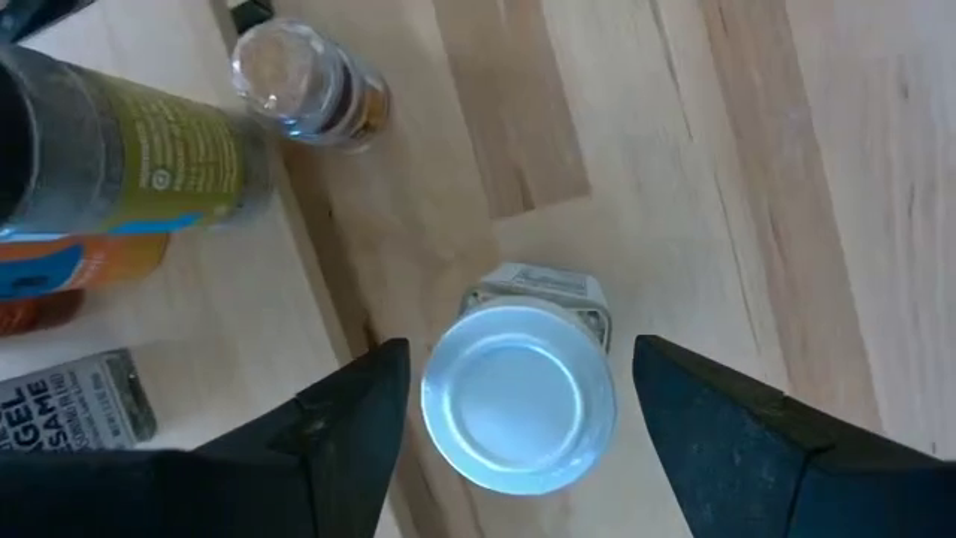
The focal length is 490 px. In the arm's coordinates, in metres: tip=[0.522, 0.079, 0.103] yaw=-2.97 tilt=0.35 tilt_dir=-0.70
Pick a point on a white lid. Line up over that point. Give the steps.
White lid: pixel (517, 396)
Going straight down, the gripper lands at: (526, 357)
Offset right in the image ≈ -0.001 m
Offset up in the image ≈ -0.008 m
Image right, in the arm's axes = (cos(yaw), sin(yaw)) = (cos(-2.97), sin(-2.97)) = (-0.985, -0.171)
Image up, in the arm's axes = (-sin(yaw), cos(yaw)) = (0.171, -0.985)
Move = offset right * image right + offset up * image up = -0.001 * (-0.985, -0.171) + (-0.008) * (0.171, -0.985) = (0.000, 0.008) m
Goal = tip + move = (0.522, 0.079) + (0.000, 0.008) = (0.522, 0.087) m
Distance to move = sqrt(0.000^2 + 0.008^2) = 0.008 m
Lined up before moving (within 0.02 m)? 0.008 < 0.02, so yes
